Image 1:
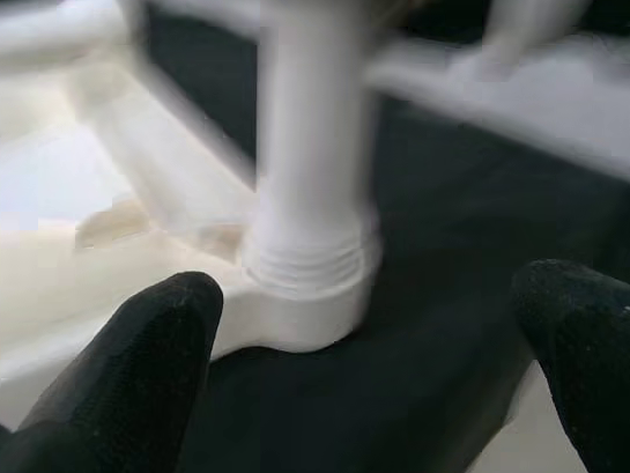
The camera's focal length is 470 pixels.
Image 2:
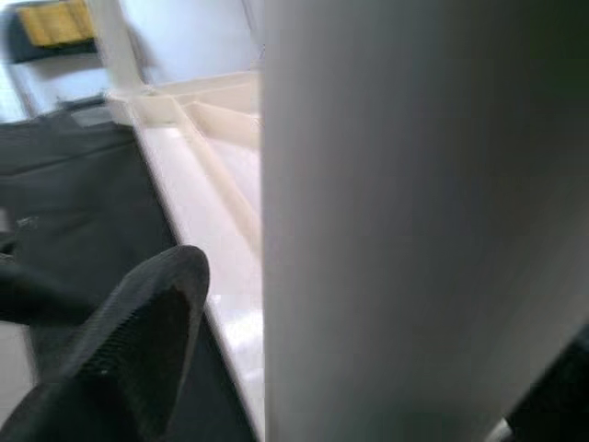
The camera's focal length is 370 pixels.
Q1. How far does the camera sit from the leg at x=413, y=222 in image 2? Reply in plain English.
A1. The distance from the camera to the leg at x=413, y=222 in image 2 comes out to 0.041 meters.

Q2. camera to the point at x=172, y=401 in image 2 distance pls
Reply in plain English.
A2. The point at x=172, y=401 in image 2 appears at a camera distance of 0.065 meters.

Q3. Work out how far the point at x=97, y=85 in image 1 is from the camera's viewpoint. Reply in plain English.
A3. The point at x=97, y=85 in image 1 is at a depth of 0.386 meters.

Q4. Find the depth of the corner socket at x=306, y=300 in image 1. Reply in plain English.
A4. The camera depth at the corner socket at x=306, y=300 in image 1 is 0.183 meters.

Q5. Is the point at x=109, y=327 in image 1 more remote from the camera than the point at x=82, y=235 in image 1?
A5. Nope

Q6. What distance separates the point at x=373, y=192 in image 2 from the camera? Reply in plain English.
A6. Relative to the camera, the point at x=373, y=192 in image 2 sits at a depth of 0.041 meters.

